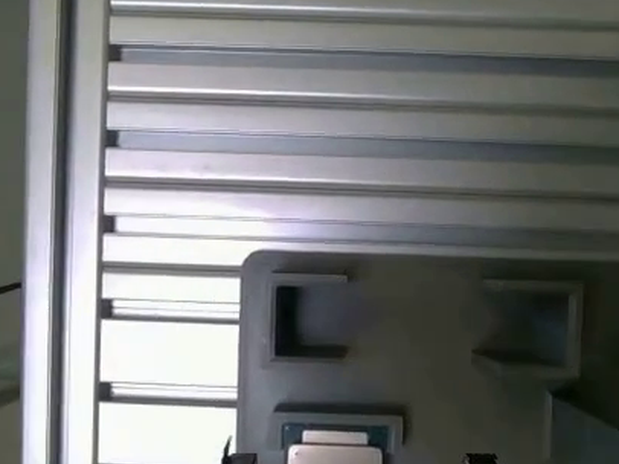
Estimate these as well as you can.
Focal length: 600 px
- how far is it pixel <540, 55> to pixel <285, 190>
I need it in cm. Reply in plain English.
- From pixel <540, 55> to pixel <285, 190> it is 13.3 centimeters.
- how far is it pixel <488, 144> to pixel <304, 116>
I need it in cm. Reply in plain English.
- From pixel <488, 144> to pixel <304, 116> it is 8.7 centimeters.
- how far is it pixel <308, 344> to pixel <288, 209>
I need it in cm. Reply in plain English.
- From pixel <308, 344> to pixel <288, 209> it is 6.3 centimeters.
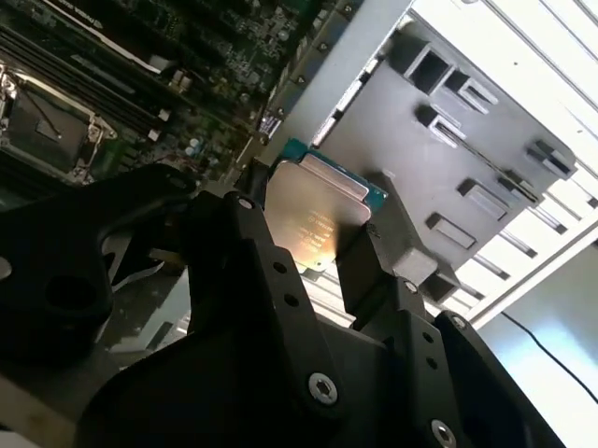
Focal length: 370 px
- how far is it pixel <177, 65> to pixel <420, 256>
I need it in cm. Reply in plain English.
- From pixel <177, 65> to pixel <420, 256> it is 20.8 centimeters.
- how far is it pixel <225, 134> to pixel <202, 82>
I need it in cm. Reply in plain English.
- From pixel <225, 134> to pixel <202, 82> it is 6.8 centimeters.
- how far is it pixel <35, 59> to pixel <142, 90>
I need it in cm. Reply in plain English.
- From pixel <35, 59> to pixel <142, 90> it is 8.6 centimeters.
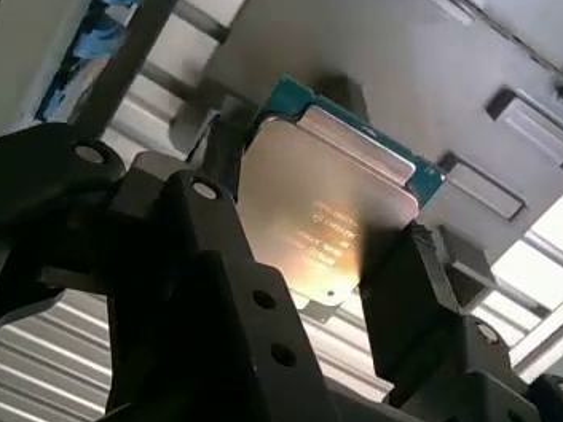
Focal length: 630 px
- how far is it pixel <150, 24> to pixel <450, 352>
I need it in cm. Reply in plain English.
- From pixel <150, 24> to pixel <450, 352> it is 26.2 centimeters.
- how far is it pixel <53, 392> to pixel <225, 249>
I need it in cm. Reply in plain English.
- From pixel <53, 392> to pixel <225, 249> it is 43.7 centimeters.
- how far is it pixel <289, 123> to pixel <517, 281>
I need it in cm. Reply in plain English.
- From pixel <289, 123> to pixel <517, 281> it is 33.6 centimeters.
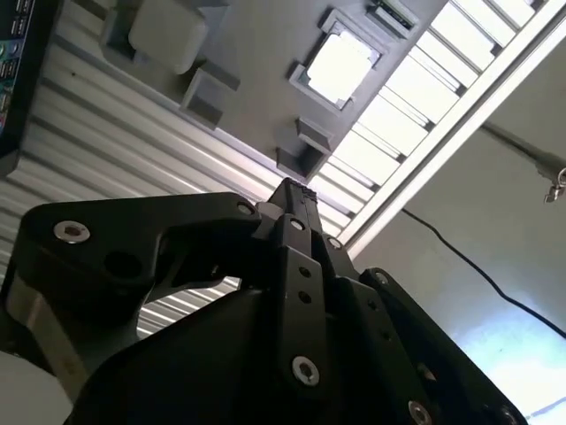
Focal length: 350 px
- how far is it pixel <383, 140> to pixel <519, 175>
I need it in cm. Reply in plain English.
- From pixel <383, 140> to pixel <519, 175> it is 124.7 centimeters.
- how far is it pixel <479, 175> to pixel <465, 207>
I need it in cm. Reply in plain English.
- From pixel <479, 175> to pixel <465, 207> it is 14.0 centimeters.
- how far is it pixel <381, 320> to pixel <147, 133>
I need it in cm. Reply in plain English.
- From pixel <381, 320> to pixel <147, 133> it is 30.9 centimeters.
